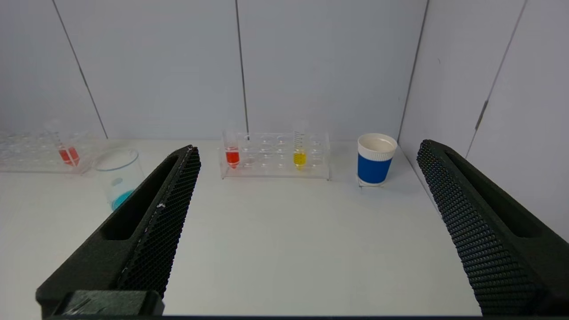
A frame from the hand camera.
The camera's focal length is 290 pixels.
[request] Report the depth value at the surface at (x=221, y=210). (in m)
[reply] roughly 0.547 metres
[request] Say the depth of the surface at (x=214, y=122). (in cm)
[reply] roughly 76.0 centimetres
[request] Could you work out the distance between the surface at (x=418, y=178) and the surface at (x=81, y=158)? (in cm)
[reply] roughly 76.2 centimetres
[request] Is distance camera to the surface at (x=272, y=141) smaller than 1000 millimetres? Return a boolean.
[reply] true
